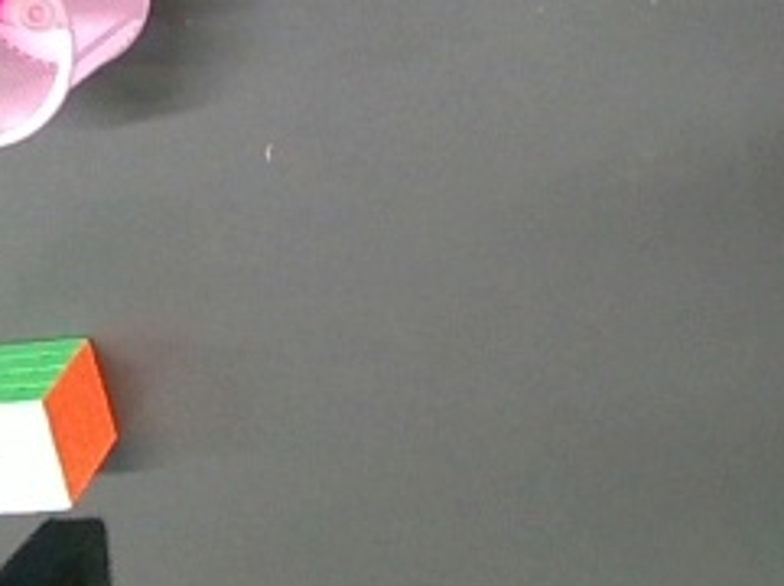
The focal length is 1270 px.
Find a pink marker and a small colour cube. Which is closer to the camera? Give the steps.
Pink marker: at (8, 8), depth ≈ 48.4 cm
Small colour cube: at (17, 428), depth ≈ 58.1 cm
Compare the depths: 48.4 < 58.1
Answer: pink marker
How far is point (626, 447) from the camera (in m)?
0.64
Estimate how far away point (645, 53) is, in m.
0.57
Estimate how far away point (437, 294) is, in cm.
61.2
